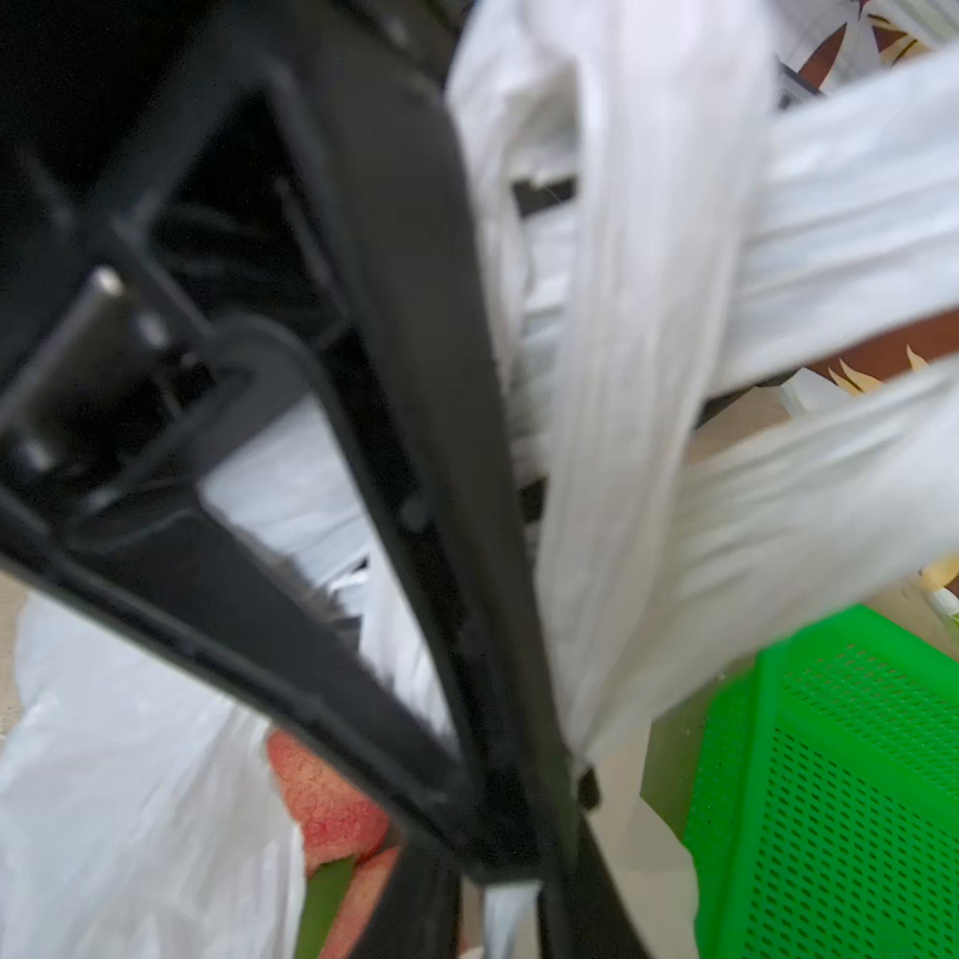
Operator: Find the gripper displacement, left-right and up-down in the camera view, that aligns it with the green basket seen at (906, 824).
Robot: 281 millimeters right; 277 millimeters down
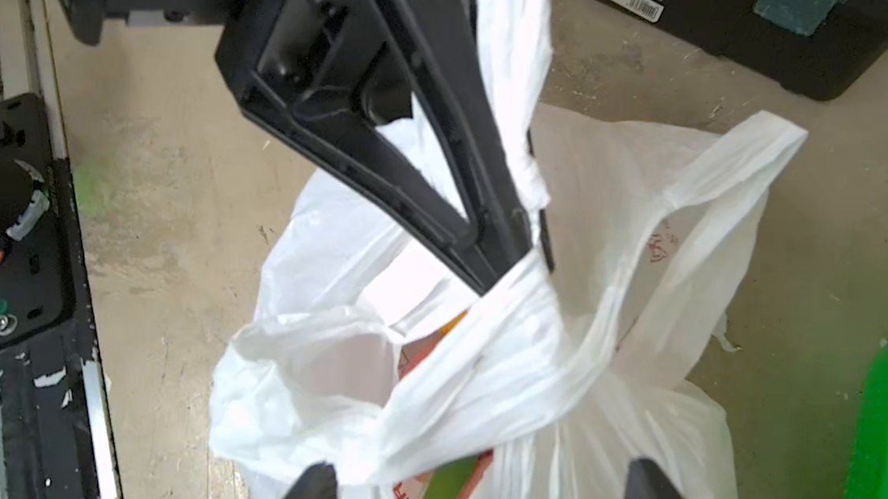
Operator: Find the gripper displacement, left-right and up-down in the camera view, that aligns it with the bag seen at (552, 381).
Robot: 14 millimeters right; 10 millimeters up
